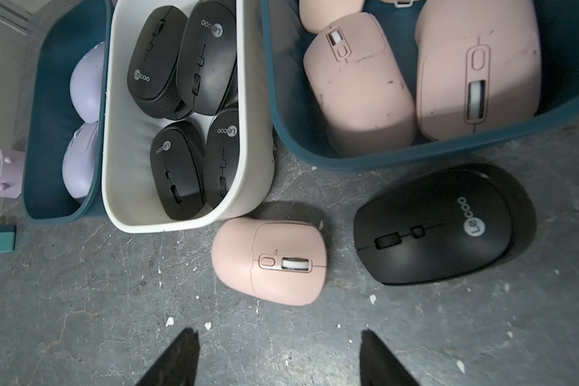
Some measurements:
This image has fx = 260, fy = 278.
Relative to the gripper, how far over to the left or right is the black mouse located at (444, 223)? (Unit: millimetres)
92 millimetres right
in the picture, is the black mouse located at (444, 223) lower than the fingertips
no
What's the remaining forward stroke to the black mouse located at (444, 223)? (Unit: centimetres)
about 6.2 centimetres
